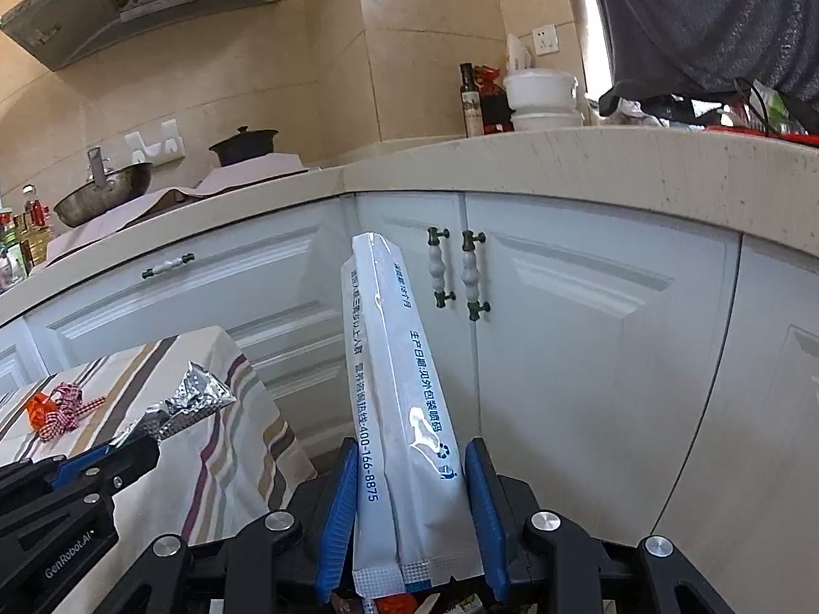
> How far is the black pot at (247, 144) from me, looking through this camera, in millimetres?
Approximately 824 mm
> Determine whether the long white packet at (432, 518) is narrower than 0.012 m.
No
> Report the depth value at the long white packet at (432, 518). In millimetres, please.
Approximately 103 mm
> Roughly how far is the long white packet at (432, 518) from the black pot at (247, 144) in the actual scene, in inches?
Approximately 41.0 in
